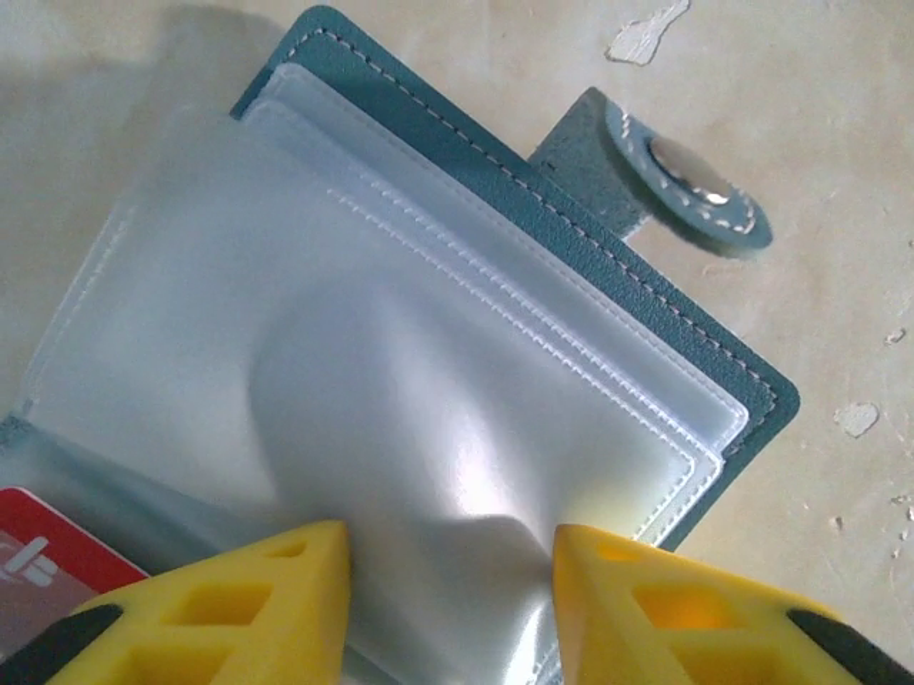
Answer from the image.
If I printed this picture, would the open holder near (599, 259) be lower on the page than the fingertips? No.
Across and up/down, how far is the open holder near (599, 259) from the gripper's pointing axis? It's 2.4 centimeters to the right and 4.5 centimeters up.
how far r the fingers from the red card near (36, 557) Looks like 6.6 centimeters.
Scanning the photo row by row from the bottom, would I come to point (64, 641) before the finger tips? Yes.
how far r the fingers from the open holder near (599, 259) Looks like 5.4 centimeters.
